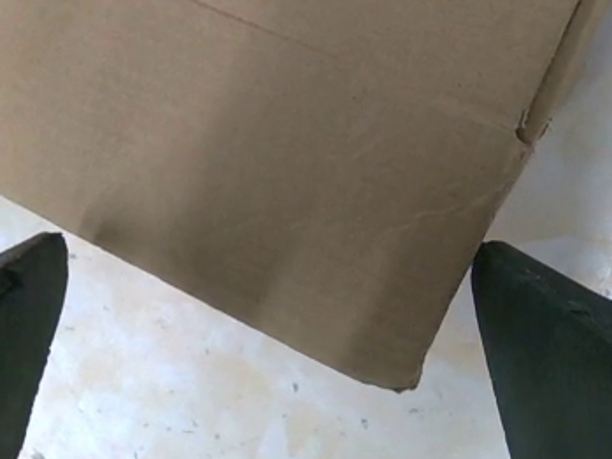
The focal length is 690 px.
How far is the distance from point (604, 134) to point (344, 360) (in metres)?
0.100

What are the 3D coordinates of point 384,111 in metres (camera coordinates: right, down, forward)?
(0.015, -0.023, 0.133)

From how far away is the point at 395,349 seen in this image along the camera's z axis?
0.142 metres

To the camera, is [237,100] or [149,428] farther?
[149,428]

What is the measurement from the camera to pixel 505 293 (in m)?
0.132

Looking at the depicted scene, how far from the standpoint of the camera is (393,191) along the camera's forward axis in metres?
0.136

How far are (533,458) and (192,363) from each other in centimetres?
14.5

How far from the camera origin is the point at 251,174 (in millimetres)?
142

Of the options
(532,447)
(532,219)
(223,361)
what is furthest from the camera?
(223,361)

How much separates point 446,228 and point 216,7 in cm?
6.4

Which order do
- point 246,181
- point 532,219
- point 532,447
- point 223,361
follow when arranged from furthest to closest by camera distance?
point 223,361 → point 532,219 → point 246,181 → point 532,447

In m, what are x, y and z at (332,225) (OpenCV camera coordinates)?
(0.005, -0.001, 0.140)

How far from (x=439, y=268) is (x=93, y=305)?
154mm

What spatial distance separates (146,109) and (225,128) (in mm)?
18

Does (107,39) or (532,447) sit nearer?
(532,447)

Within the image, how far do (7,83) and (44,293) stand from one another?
5.1cm

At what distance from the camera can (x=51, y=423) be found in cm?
26.8

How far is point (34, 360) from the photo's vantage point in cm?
13.3

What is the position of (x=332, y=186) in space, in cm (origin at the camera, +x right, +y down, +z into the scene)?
(0.5, -0.9, 13.9)

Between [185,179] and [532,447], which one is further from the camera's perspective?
[185,179]

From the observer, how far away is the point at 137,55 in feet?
0.471

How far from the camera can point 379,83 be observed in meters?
0.133

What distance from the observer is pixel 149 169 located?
147 mm
